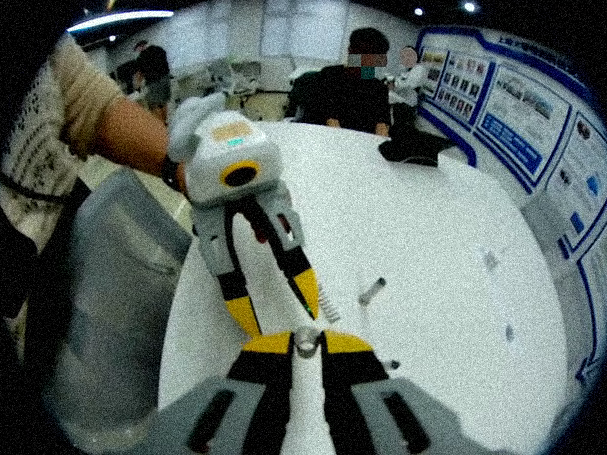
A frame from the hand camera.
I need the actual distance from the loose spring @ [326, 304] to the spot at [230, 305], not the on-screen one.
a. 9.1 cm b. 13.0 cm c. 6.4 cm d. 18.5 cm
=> b
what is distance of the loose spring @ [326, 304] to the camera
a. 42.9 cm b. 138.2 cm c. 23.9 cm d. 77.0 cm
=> c
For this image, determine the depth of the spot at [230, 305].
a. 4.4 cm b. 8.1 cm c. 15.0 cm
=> c
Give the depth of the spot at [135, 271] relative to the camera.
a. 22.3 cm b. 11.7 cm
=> a
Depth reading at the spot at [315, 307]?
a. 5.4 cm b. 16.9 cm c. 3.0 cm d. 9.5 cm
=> b
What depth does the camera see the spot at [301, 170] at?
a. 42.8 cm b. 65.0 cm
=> a
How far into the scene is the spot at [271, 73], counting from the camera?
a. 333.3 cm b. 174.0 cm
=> a
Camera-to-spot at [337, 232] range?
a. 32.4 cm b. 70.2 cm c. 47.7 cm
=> a
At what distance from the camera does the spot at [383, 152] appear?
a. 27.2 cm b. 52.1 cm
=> b
